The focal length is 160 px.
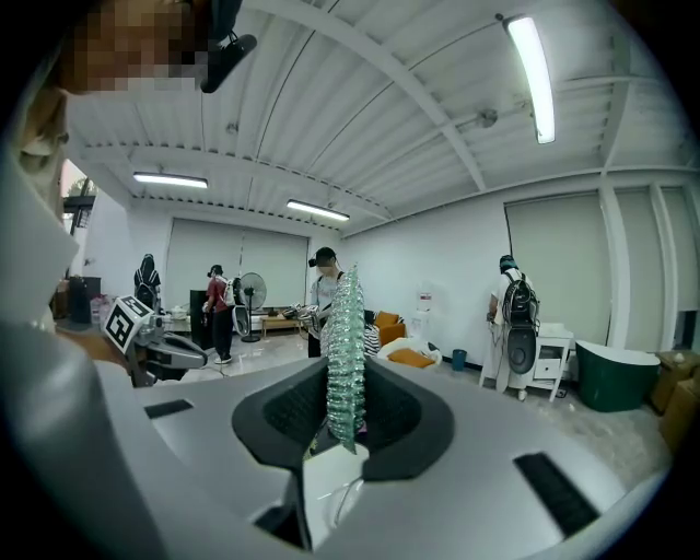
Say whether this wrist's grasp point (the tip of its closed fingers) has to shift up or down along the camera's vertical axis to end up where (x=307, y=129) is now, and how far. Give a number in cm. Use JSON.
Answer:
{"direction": "up", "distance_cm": 164.1}

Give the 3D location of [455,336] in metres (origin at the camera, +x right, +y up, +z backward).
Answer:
(1.678, -0.944, -2.289)

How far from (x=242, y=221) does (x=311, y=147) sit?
2.591 m

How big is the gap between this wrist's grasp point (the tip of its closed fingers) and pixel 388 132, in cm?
211.3

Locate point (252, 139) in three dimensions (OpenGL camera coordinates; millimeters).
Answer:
(-1149, 1611, -1402)

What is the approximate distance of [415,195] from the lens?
2.653 m

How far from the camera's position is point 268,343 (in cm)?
300.2

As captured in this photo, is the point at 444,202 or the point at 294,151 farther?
the point at 444,202

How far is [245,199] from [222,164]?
1.355 m

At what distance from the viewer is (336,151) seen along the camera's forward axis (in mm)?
1735

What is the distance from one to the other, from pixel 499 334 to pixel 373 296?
2722 mm

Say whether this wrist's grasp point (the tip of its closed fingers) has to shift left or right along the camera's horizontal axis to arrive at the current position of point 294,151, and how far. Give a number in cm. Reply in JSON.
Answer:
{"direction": "left", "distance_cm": 69.2}

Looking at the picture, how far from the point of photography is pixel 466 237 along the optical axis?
2.290 meters

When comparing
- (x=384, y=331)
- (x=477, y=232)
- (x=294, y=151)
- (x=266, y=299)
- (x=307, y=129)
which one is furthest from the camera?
(x=266, y=299)

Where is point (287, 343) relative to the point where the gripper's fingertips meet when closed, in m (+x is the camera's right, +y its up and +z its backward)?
(-1.285, -1.300, -2.973)

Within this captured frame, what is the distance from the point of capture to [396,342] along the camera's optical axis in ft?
8.041

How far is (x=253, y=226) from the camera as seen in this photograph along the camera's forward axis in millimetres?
3472

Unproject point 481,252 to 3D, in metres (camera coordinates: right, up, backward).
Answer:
(1.993, 0.386, -2.097)

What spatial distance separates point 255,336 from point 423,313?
346.3 cm

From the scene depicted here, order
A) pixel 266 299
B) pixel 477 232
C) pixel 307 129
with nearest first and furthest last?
pixel 307 129 → pixel 477 232 → pixel 266 299

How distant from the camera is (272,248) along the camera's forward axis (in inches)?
157.09

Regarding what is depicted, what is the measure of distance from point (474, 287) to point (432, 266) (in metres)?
0.803

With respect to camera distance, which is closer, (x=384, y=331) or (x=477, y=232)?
(x=477, y=232)

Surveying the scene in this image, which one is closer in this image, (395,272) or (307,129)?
(307,129)

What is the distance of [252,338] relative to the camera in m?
3.101

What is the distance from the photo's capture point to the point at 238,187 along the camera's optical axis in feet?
7.804

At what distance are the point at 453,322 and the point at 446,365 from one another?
0.712 metres
